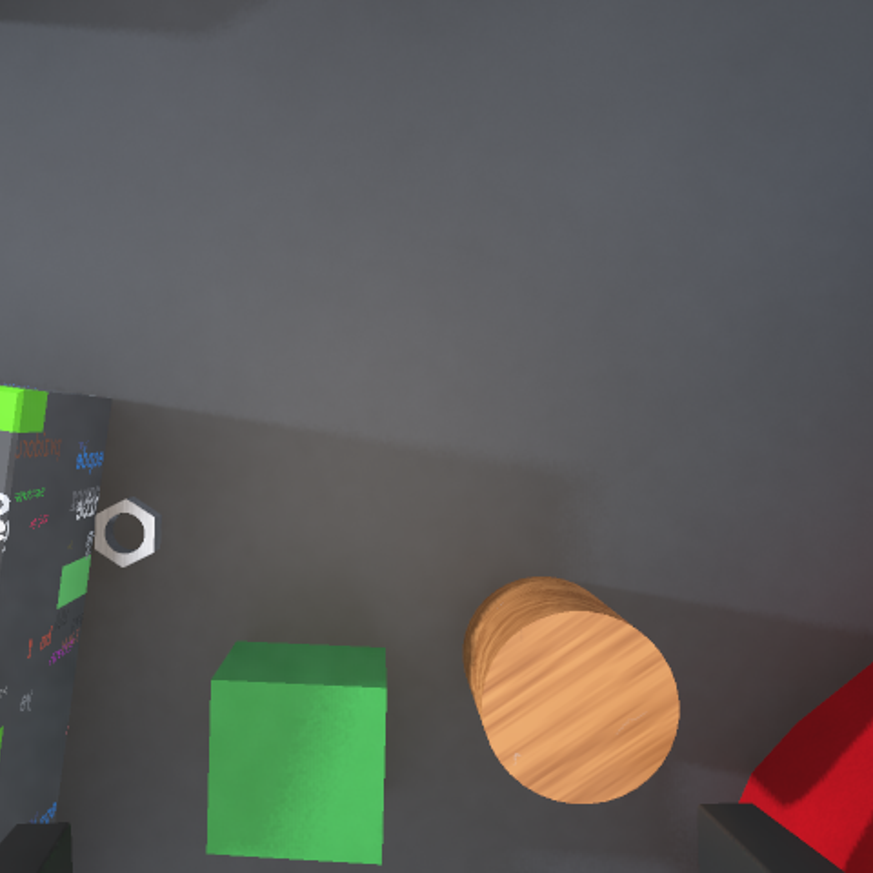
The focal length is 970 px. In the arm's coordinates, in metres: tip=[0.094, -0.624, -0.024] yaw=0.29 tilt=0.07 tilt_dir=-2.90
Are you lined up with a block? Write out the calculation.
Block: pixel (297, 752)
Spot straight below the gripper: (383, 788)
Offset right in the image ≈ -0.016 m
Offset up in the image ≈ 0.007 m
Image right, in the arm's axes = (cos(yaw), sin(yaw)) = (cos(0.29), sin(0.29)) = (0.958, 0.286)
Image up, in the arm's axes = (-sin(yaw), cos(yaw)) = (-0.286, 0.958)
Move = offset right · image right + offset up · image up = -0.016 · (0.958, 0.286) + 0.007 · (-0.286, 0.958) = (-0.017, 0.002) m
Target = tip + move = (0.094, -0.624) + (-0.017, 0.002) = (0.077, -0.622) m
Distance to move = √((-0.017)² + 0.002²) = 0.017 m
Lined up (within 0.02 m)? 0.017 < 0.02, so yes
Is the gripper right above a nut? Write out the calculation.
Nut: pixel (110, 541)
Spot straight below the gripper: (383, 788)
Offset right in the image ≈ -0.057 m
Offset up in the image ≈ 0.043 m
Image right, in the arm's axes = (cos(yaw), sin(yaw)) = (cos(0.29), sin(0.29)) = (0.958, 0.286)
Image up, in the arm's axes = (-sin(yaw), cos(yaw)) = (-0.286, 0.958)
Move = offset right · image right + offset up · image up = -0.057 · (0.958, 0.286) + 0.043 · (-0.286, 0.958) = (-0.067, 0.025) m
Target = tip + move = (0.094, -0.624) + (-0.067, 0.025) = (0.027, -0.599) m
Distance to move = √((-0.067)² + 0.025²) = 0.072 m
Lined up (within 0.02 m)? 0.072 ≥ 0.02, so no
